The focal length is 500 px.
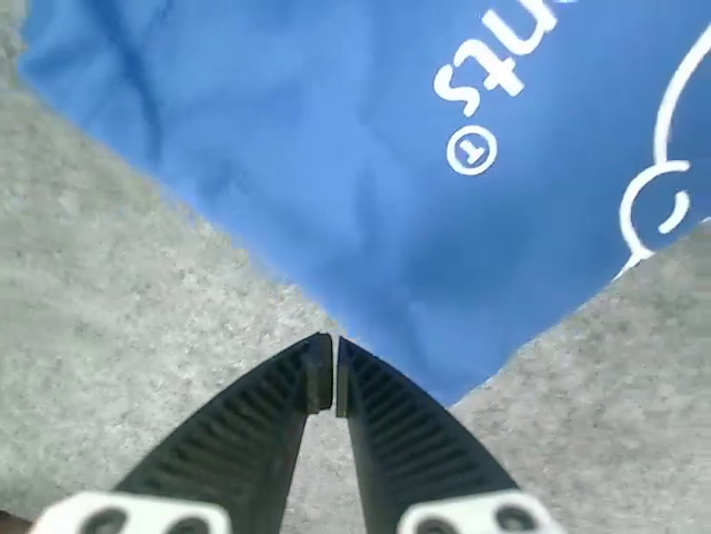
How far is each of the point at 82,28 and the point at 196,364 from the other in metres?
0.132

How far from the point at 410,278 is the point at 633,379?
0.361ft

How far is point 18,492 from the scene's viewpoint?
0.827 ft

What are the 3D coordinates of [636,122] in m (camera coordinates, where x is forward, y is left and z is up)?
(0.132, -0.071, 0.038)

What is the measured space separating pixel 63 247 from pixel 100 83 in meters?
0.085

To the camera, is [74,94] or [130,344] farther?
[130,344]

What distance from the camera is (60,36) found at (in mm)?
116

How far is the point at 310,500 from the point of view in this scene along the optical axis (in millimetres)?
244

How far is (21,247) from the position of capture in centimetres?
18.4

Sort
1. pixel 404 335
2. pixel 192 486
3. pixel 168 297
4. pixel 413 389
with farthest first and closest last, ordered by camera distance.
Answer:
pixel 168 297, pixel 404 335, pixel 413 389, pixel 192 486

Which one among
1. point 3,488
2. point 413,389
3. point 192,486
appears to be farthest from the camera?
point 3,488

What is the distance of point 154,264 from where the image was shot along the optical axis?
0.607ft

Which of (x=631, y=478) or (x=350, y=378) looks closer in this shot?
(x=350, y=378)

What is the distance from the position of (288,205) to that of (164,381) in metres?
0.114

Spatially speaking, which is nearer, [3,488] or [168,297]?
[168,297]

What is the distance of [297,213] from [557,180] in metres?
0.074

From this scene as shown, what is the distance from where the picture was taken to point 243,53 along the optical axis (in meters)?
0.126

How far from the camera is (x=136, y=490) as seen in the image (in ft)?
0.256

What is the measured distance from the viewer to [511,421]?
0.703 feet

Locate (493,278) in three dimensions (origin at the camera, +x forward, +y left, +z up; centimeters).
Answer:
(15.6, -4.0, -0.3)

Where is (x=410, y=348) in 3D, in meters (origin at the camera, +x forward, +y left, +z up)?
(0.169, -0.015, -0.027)

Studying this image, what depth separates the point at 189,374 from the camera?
0.690 feet

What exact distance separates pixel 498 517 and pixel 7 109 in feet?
0.597
